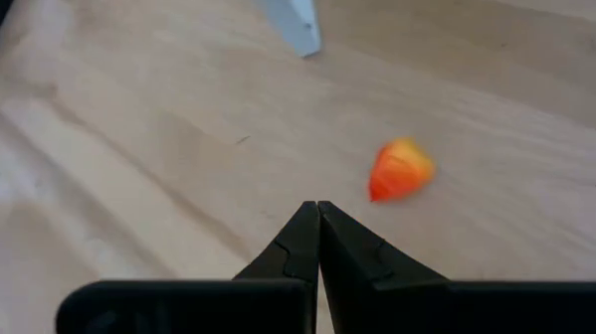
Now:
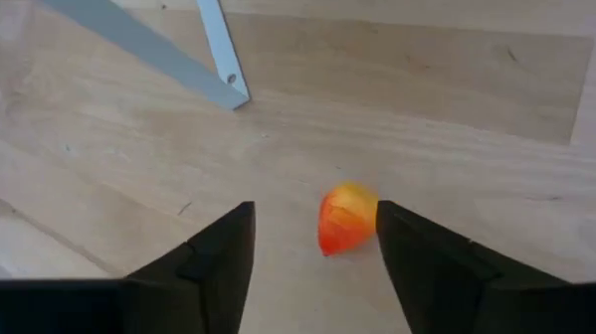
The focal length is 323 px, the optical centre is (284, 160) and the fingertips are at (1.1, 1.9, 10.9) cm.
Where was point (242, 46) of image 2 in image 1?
out of view
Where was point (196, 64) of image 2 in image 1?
[286, 3]
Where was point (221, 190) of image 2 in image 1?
[280, 129]
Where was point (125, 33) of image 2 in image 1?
out of view
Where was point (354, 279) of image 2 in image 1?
[394, 225]
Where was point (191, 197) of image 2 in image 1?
[250, 131]
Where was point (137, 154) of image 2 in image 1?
[204, 85]
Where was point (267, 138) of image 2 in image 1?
[332, 88]
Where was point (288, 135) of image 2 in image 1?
[353, 89]
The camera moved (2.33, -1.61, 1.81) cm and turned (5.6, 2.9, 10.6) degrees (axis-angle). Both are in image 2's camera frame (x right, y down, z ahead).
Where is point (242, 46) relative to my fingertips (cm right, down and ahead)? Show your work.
Match in image 1: out of view, so can't triangulate
Estimated depth ≈ 20.9 cm
Right of the camera = (x − centre x) × depth ÷ focal length = (242 − 284) × 20.9 ÷ 323 = -2.7 cm
Down from the camera = (y − centre y) × depth ÷ focal length = (46 − 160) × 20.9 ÷ 323 = -7.4 cm
Offset = (right, down, depth) − fingertips = (-2.7, -7.4, 20.9) − (1.1, 1.9, 10.9) = (-3.8, -9.3, 10.0) cm
Would closing now pinch that exact spot? no
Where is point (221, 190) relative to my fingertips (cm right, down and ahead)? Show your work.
Match in image 1: (280, 129)
Lens distortion: small
Corrected for the turn = (280, 129) rotated by (-5.6, -2.9, -10.6) degrees = (261, 163)
Parallax in x = 261 − 221 = 40 px
Pixels from centre = 261 − 284 = -23 px
Depth = (focal length × move right − pixels from centre × move ahead) ÷ parallax = (323 × 2.33 − (-23) × 1.81) ÷ 40 = (752.59 − (-41.63)) ÷ 40 = 794.22 ÷ 40 = 19.9 cm
Right of the camera = (x − centre x) × depth ÷ focal length = (221 − 284) × 19.9 ÷ 323 = -3.9 cm
Down from the camera = (y − centre y) × depth ÷ focal length = (190 − 160) × 19.9 ÷ 323 = 1.8 cm
Offset = (right, down, depth) − fingertips = (-3.9, 1.8, 19.9) − (1.1, 1.9, 10.9) = (-5.0, -0.1, 9.0) cm
Would closing now pinch that exact spot? no
